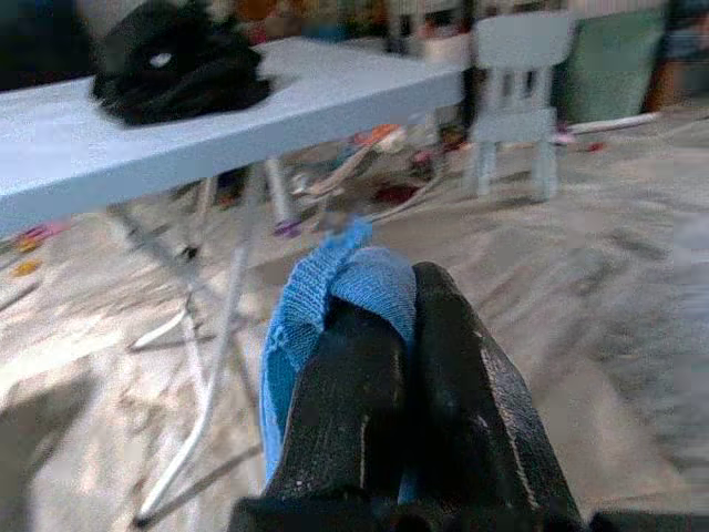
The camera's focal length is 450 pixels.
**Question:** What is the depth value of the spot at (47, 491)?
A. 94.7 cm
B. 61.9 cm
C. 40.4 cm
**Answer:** A

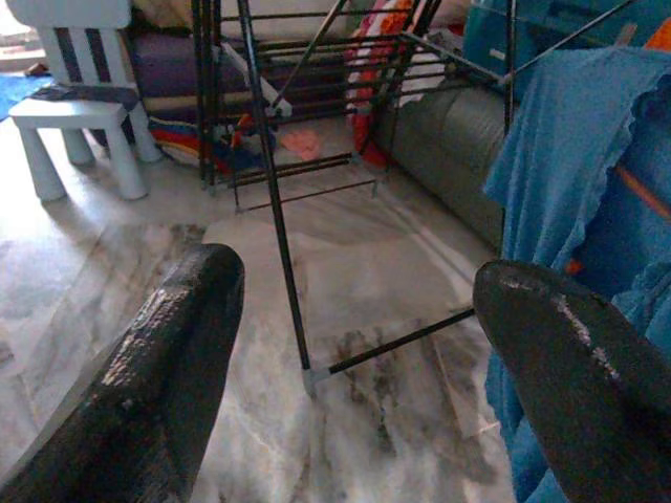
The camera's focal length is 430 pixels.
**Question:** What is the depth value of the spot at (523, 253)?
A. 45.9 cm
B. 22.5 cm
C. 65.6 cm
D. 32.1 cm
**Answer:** A

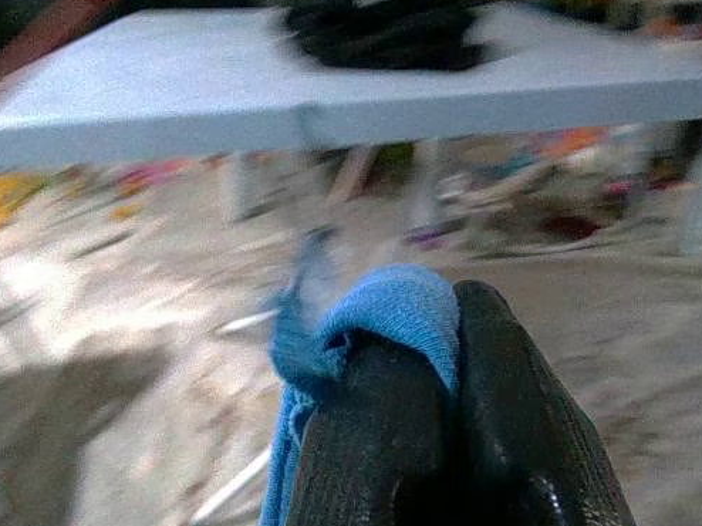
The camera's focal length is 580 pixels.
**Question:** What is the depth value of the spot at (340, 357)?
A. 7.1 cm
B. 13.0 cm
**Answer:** A

